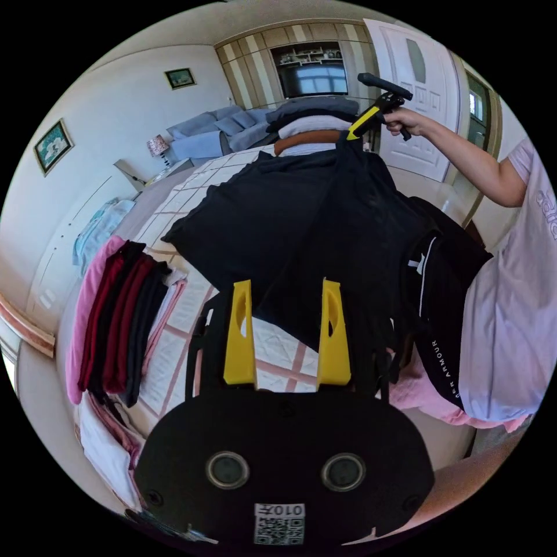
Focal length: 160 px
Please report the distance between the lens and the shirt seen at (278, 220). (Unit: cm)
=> 38.0
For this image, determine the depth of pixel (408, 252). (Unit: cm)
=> 33.7
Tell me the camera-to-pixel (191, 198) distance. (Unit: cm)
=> 61.4
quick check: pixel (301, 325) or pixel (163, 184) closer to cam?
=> pixel (301, 325)
